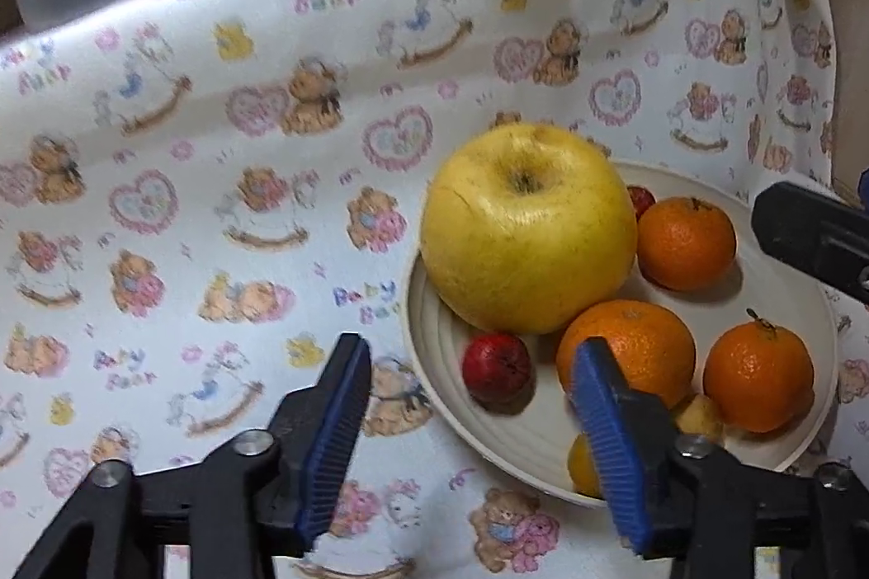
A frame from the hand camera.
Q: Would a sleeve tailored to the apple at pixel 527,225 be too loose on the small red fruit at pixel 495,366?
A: yes
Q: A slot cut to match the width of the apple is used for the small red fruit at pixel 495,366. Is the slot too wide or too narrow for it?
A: too wide
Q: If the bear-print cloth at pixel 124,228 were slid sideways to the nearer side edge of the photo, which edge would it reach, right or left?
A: left
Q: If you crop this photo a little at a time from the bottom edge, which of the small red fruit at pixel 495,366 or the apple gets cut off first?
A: the small red fruit
